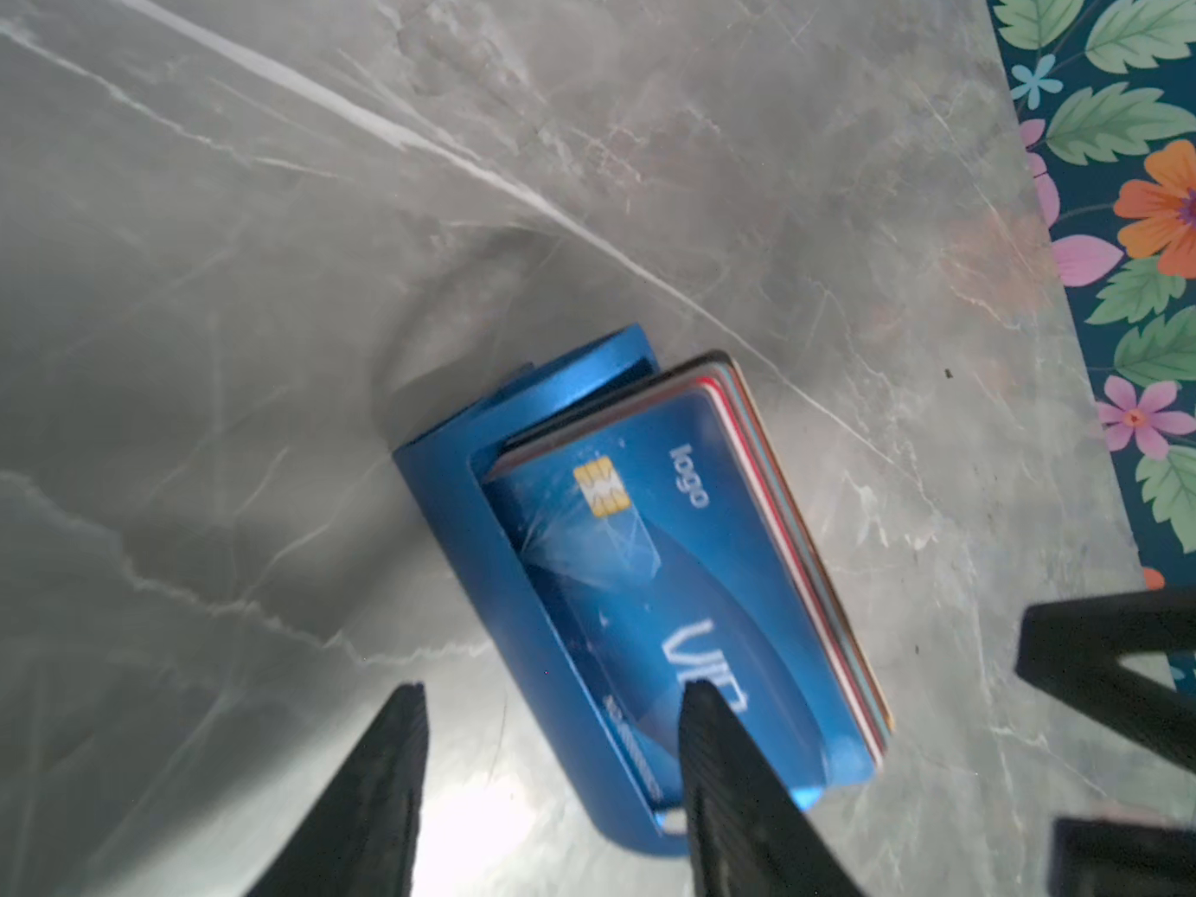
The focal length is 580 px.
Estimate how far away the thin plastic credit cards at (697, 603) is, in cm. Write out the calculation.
Physical span ≈ 5.5 cm
Endpoints: (571, 658), (816, 552)
Span in pixels = √((816 - 571)² + (658 - 552)²) = 267 px
Depth = focal length · physical span / span in pixels = 580 · 5.5 / 267 = 11.9 cm
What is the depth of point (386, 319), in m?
0.135
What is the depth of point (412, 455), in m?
0.126
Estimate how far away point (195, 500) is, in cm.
11.0
